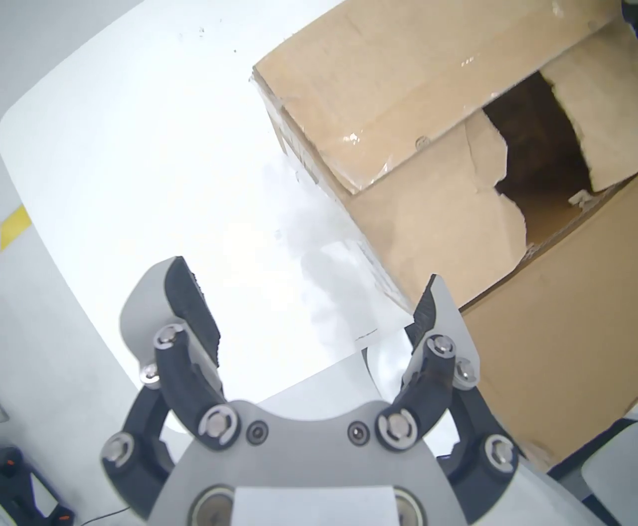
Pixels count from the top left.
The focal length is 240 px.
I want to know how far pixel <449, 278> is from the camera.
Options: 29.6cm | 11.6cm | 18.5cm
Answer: 18.5cm
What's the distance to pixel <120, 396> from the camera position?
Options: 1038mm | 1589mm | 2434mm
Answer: 1038mm
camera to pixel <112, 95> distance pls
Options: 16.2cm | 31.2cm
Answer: 31.2cm
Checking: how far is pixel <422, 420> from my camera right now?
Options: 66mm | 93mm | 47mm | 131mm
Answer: 66mm
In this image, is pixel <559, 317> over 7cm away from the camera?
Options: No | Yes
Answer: Yes
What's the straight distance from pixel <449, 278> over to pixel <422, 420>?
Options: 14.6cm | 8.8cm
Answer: 14.6cm
